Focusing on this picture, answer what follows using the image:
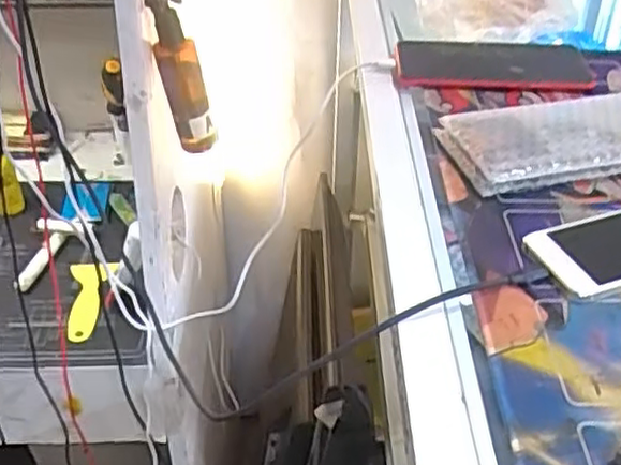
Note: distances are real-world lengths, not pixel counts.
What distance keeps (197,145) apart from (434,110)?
0.241 meters

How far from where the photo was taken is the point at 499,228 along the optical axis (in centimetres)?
46.5

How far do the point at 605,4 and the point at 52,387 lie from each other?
0.877 metres

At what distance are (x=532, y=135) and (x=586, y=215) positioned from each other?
0.074 m

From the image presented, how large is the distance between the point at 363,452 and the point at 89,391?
1.179 feet

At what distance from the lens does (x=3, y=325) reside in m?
0.787

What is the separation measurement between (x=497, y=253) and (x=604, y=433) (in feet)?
0.435

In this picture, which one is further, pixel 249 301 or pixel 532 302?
pixel 249 301

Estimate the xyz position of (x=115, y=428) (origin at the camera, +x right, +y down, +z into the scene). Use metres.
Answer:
(-0.207, 0.208, 0.799)

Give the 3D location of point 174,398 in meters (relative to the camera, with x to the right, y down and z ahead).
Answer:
(-0.142, 0.173, 0.786)

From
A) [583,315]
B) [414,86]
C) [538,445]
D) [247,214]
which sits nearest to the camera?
[538,445]

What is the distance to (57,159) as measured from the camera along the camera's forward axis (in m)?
1.009

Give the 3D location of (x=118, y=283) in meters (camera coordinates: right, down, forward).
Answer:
(-0.193, 0.051, 0.758)

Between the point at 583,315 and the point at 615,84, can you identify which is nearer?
the point at 583,315

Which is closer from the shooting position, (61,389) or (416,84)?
(416,84)

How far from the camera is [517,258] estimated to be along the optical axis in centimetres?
44.0

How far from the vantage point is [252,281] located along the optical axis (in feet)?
4.206

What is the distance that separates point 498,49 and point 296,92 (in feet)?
1.226

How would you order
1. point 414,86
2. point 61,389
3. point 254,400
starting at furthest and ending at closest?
point 254,400 → point 61,389 → point 414,86

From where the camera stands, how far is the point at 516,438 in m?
0.341

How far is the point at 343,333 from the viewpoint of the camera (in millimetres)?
1374

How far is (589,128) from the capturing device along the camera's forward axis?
52.4cm

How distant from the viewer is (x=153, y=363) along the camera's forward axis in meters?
0.739
